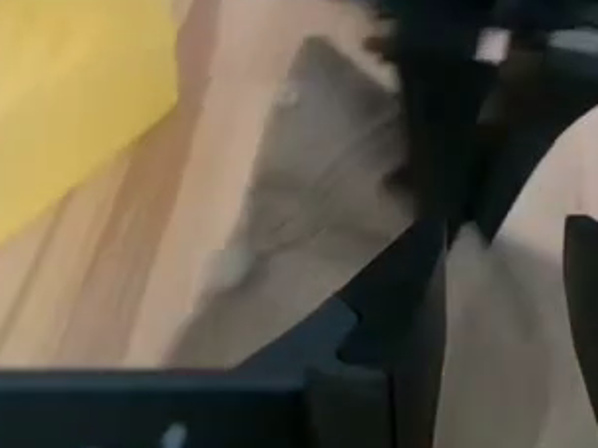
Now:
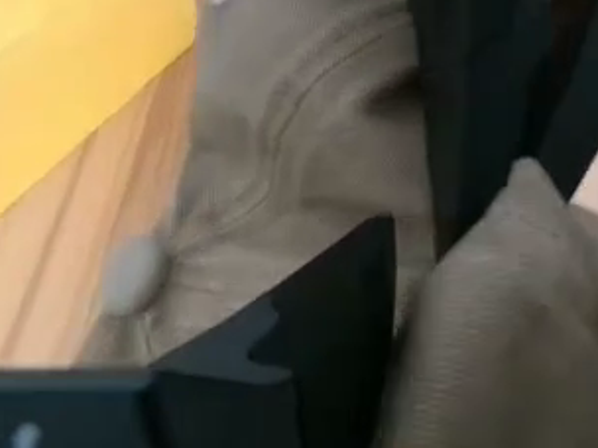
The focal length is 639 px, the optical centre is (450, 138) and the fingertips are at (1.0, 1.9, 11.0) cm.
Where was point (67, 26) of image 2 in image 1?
[63, 96]
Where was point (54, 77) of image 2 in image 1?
[46, 138]
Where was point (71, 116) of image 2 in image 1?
[59, 169]
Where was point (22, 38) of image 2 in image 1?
[22, 106]
